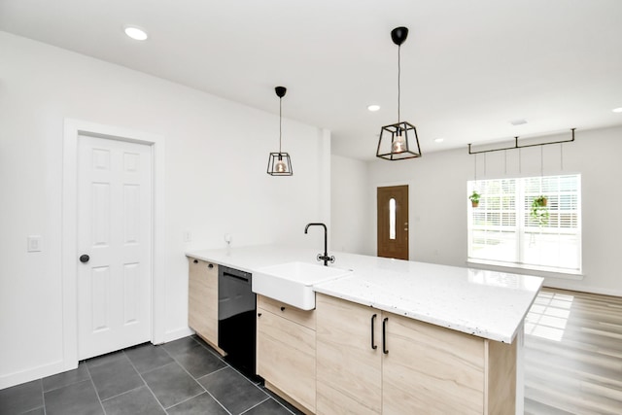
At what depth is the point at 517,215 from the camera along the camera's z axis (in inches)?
215

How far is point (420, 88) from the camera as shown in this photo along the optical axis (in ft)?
10.3

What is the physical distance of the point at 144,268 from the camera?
2.86 metres

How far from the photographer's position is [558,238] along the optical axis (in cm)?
506

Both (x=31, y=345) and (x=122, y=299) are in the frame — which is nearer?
(x=31, y=345)

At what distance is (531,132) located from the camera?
4.84 m

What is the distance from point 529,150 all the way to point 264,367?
5.73 m

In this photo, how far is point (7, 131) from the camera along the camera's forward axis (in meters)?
2.15

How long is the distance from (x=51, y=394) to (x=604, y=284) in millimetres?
6942

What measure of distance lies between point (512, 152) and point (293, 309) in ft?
18.1

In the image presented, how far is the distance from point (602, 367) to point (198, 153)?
4.19 m

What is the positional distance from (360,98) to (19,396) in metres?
3.90

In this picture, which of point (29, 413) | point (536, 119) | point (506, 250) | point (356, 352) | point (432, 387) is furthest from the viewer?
point (506, 250)

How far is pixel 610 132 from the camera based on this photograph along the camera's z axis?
4590mm

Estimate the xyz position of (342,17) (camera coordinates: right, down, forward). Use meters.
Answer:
(0.21, -1.28, 1.98)

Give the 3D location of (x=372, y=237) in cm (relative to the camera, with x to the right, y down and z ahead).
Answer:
(159, 78, 758)

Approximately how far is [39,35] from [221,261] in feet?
7.17

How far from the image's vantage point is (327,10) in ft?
6.27

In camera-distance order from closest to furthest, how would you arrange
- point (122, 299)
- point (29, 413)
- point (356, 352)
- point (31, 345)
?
1. point (356, 352)
2. point (29, 413)
3. point (31, 345)
4. point (122, 299)

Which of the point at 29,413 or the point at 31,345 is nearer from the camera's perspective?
the point at 29,413

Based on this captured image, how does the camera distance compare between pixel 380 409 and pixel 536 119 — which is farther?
pixel 536 119

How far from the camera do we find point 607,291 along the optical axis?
4.59m

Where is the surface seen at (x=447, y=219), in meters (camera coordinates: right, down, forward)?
(2.92, 0.25, 6.29)
